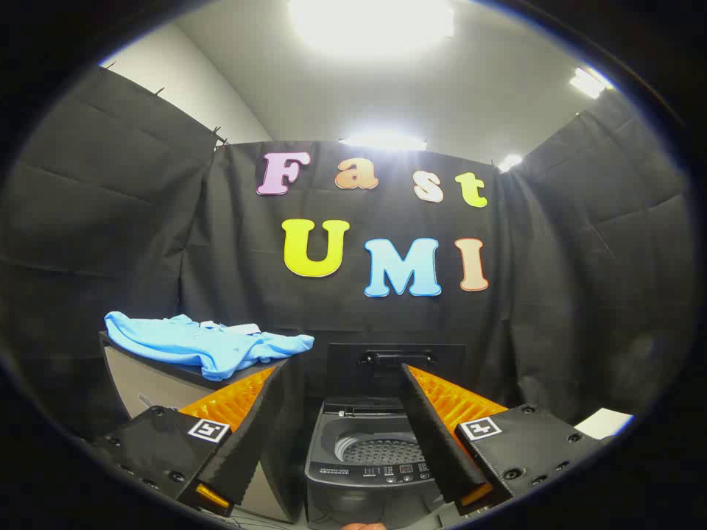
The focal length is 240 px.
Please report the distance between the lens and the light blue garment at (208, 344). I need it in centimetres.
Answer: Somewhere near 30.3 cm.
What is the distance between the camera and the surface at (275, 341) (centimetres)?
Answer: Approximately 39.8 cm.
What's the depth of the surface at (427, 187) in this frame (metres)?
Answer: Somewhere near 1.222 m.
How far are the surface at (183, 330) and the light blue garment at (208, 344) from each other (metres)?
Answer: ~0.125 m
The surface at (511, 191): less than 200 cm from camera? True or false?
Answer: True.
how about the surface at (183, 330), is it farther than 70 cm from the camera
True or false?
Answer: False.
